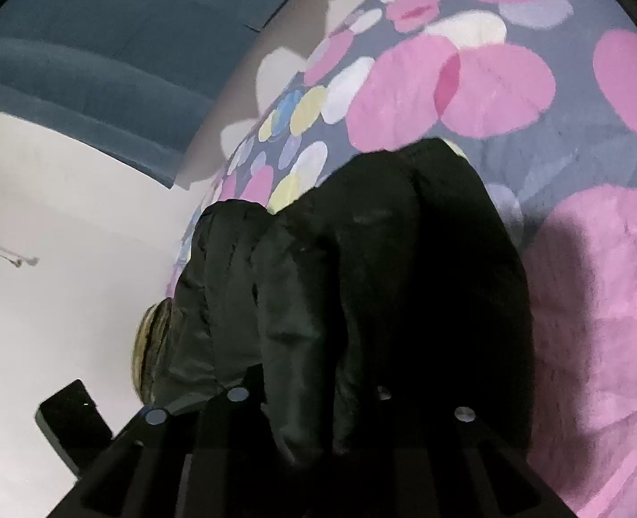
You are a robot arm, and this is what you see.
Looking at this photo, is point 104,256 or point 394,135 farther from where the picture was taken?
(A) point 394,135
(B) point 104,256

(B) point 104,256

What depth does the camera see point 245,174 at?
(A) 22.5 inches
(B) 15.0 inches
(C) 10.0 inches
(D) 33.8 inches

(A) 22.5 inches

From where this photo was taken, how far away is point 124,240?
(A) 82.1 inches
(B) 47.1 inches

(B) 47.1 inches

Which of these two is further from the camera: point 168,259, point 381,62?
(A) point 168,259
(B) point 381,62

(A) point 168,259

What is the depth value of point 302,179?
(A) 29.3 inches
(B) 13.8 inches
(C) 20.1 inches
(D) 9.5 inches

(B) 13.8 inches

